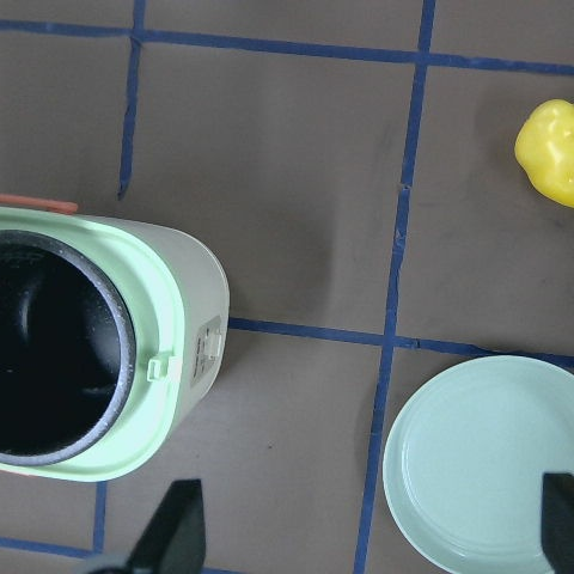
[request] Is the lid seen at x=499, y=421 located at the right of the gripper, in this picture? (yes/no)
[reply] yes
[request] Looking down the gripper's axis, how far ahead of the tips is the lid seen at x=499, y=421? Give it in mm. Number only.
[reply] 315
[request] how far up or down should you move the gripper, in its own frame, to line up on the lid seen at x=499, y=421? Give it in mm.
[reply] down: 89
